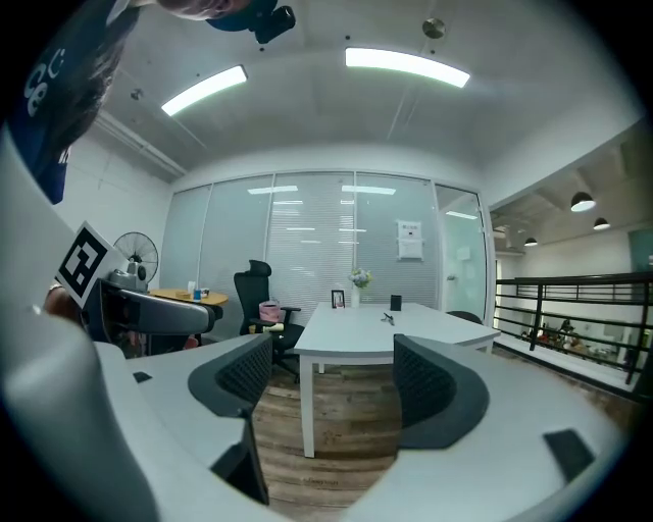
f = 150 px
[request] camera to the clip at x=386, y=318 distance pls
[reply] 911 millimetres
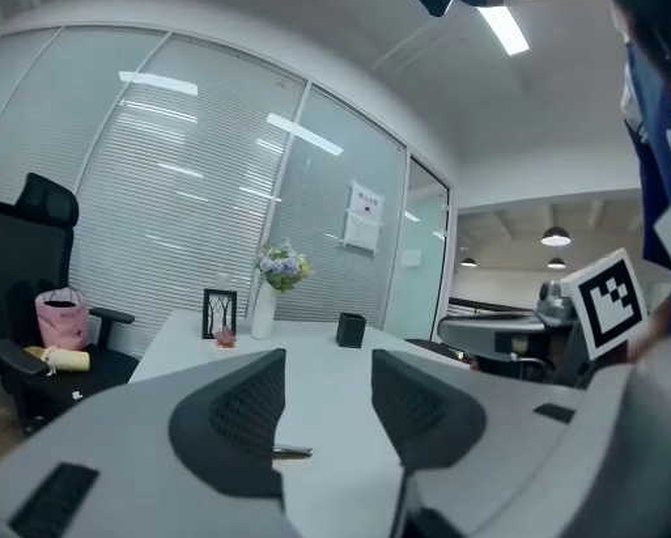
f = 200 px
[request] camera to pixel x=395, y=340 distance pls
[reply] 918 millimetres
